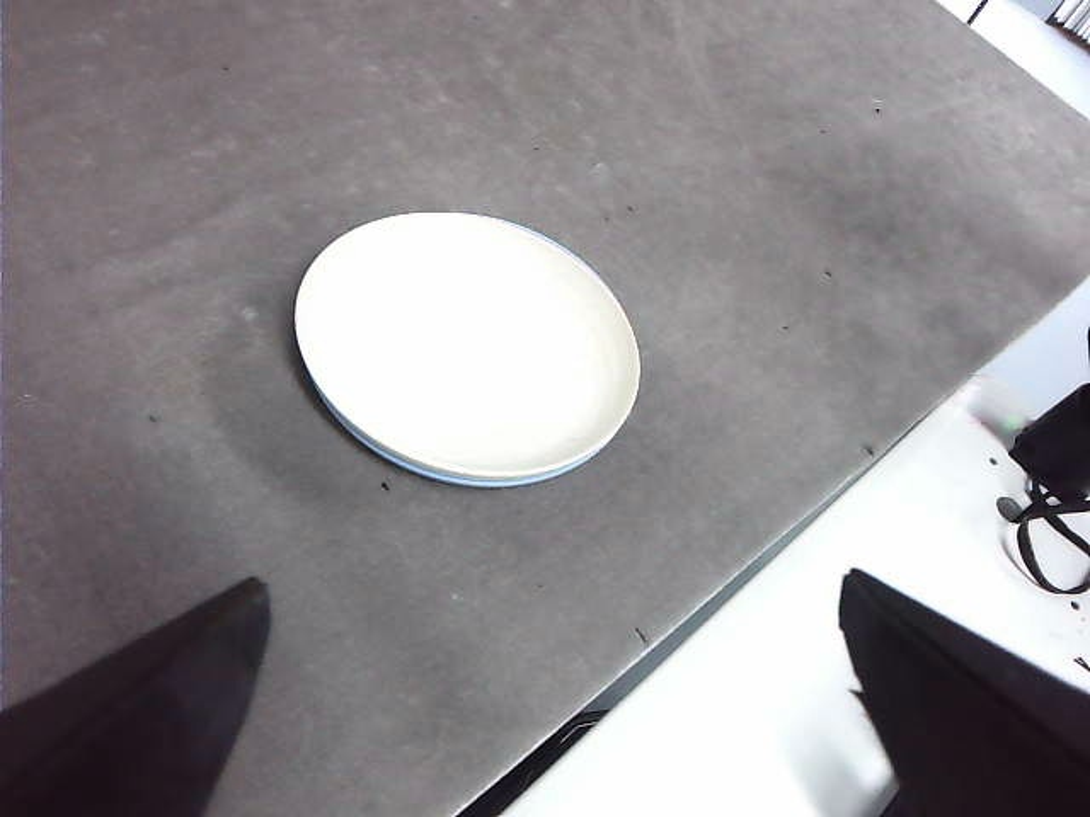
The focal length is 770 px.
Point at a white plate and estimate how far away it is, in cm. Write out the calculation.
Position in the image: (467, 348)
Edge pixels: (300, 348), (636, 348)
Span in pixels = 636 - 300 = 336 px
Actual span: about 20.4 cm
Distance = focal length * actual span / span in pixels = 770 * 20.4 / 336 = 46.7 cm
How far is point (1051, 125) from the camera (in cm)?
84.3
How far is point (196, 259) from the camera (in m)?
0.468
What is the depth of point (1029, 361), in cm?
61.4
